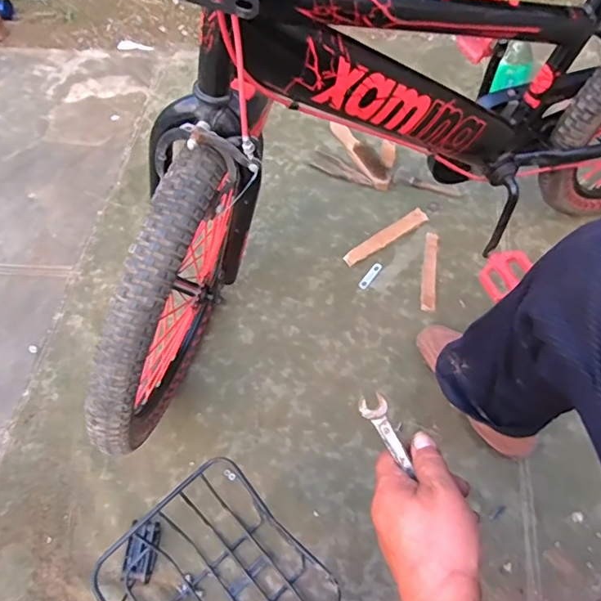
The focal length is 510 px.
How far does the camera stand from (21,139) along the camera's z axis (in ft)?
4.341

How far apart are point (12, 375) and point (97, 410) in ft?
1.756

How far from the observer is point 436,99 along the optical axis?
61.9 cm

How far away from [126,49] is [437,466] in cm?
152.1

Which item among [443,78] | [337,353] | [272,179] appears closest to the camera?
[337,353]

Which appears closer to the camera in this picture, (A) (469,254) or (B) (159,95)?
(A) (469,254)

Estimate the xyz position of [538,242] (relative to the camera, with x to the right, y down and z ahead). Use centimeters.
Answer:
(46.4, -11.2, 100.8)

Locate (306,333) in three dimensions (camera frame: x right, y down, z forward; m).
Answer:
(0.010, 0.063, 0.958)

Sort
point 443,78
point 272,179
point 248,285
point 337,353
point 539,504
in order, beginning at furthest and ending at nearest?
1. point 443,78
2. point 272,179
3. point 248,285
4. point 337,353
5. point 539,504

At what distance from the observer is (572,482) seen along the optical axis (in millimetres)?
762

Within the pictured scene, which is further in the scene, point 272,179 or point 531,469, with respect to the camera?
point 272,179

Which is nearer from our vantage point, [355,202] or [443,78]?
[355,202]

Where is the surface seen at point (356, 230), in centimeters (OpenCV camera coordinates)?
(11.7, -14.4, 107.4)

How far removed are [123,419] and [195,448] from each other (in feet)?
1.069

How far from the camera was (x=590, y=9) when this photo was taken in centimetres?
60.6

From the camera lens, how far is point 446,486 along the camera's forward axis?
0.353 meters

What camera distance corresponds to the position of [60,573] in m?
0.755

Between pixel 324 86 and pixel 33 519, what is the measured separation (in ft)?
2.584

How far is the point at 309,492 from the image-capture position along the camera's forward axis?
804 mm

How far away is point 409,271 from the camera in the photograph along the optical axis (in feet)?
3.324

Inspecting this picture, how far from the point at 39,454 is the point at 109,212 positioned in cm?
55.5

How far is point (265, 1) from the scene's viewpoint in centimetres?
45.0

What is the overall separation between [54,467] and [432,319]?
71.7cm
